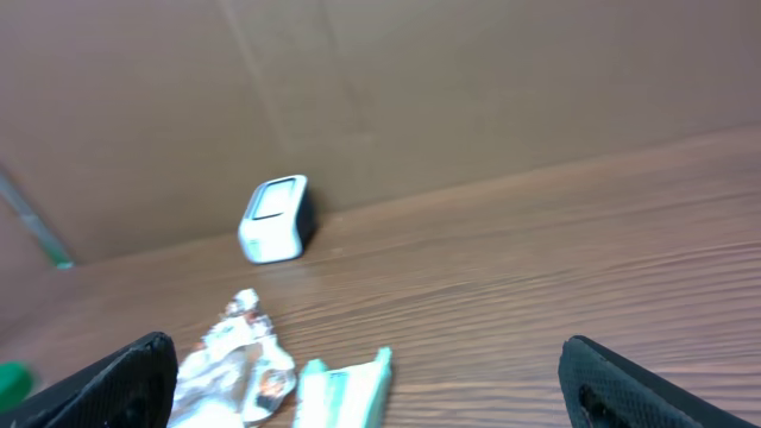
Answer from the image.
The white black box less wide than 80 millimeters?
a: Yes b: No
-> b
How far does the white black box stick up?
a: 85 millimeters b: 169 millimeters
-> a
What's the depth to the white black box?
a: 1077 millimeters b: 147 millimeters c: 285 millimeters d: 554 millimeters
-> d
